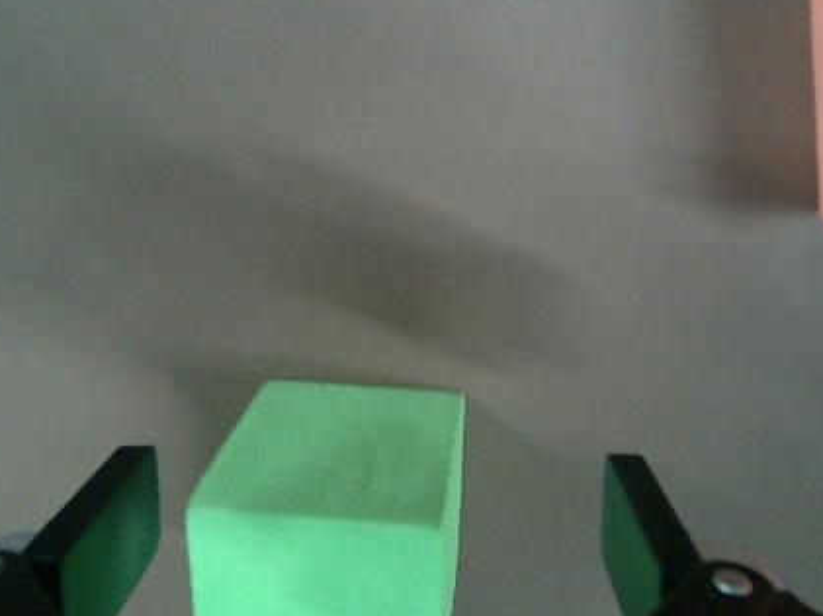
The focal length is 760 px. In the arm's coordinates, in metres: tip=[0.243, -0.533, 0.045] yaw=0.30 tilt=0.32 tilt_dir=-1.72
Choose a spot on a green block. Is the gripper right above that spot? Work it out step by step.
Green block: pixel (321, 519)
Going straight down, the gripper lands at: (382, 490)
Offset right in the image ≈ -0.012 m
Offset up in the image ≈ -0.001 m
Image right, in the arm's axes = (cos(yaw), sin(yaw)) = (cos(0.30), sin(0.30)) = (0.955, 0.296)
Image up, in the arm's axes = (-sin(yaw), cos(yaw)) = (-0.296, 0.955)
Move = offset right · image right + offset up · image up = -0.012 · (0.955, 0.296) + (-0.001) · (-0.296, 0.955) = (-0.011, -0.005) m
Goal = tip + move = (0.243, -0.533) + (-0.011, -0.005) = (0.232, -0.538) m
Distance to move = √((-0.011)² + (-0.005)²) = 0.012 m
Lined up (within 0.02 m)? 0.012 < 0.02, so yes
